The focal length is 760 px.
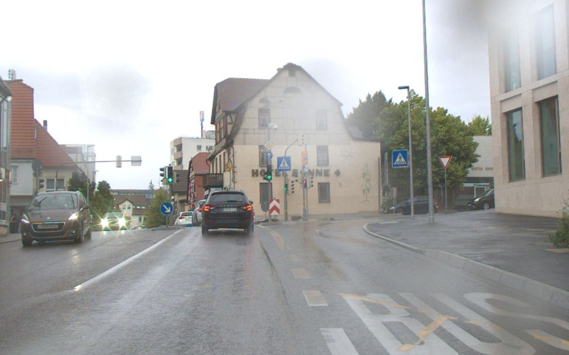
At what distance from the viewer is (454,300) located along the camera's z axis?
9841 millimetres

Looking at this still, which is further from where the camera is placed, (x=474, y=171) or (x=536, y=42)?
(x=474, y=171)

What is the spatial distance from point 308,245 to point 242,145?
2577 cm

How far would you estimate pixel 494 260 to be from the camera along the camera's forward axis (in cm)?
1321

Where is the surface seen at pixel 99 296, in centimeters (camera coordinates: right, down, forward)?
(-260, 159, 1065)

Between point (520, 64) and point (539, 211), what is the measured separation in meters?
6.65

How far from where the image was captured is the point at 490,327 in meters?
8.19

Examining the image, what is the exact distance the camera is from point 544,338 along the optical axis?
743 centimetres

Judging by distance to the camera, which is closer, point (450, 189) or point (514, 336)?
point (514, 336)

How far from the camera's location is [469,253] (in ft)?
48.5

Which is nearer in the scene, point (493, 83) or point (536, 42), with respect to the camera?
point (536, 42)

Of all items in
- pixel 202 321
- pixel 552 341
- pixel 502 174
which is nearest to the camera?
pixel 552 341

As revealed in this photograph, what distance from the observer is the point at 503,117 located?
36.0 meters

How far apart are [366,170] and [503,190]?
30.1 metres

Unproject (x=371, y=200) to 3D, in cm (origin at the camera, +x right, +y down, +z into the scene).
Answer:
(751, 193, 6555)

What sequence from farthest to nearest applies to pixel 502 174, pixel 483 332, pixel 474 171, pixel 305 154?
pixel 474 171 → pixel 305 154 → pixel 502 174 → pixel 483 332

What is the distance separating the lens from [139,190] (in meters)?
34.8

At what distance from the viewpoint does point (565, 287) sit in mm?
9885

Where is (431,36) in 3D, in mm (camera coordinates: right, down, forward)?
(6935, -6349, 35599)

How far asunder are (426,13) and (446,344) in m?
24.9

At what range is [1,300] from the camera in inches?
416

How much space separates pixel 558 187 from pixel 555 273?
70.6 ft

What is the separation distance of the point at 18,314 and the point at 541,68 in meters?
29.1
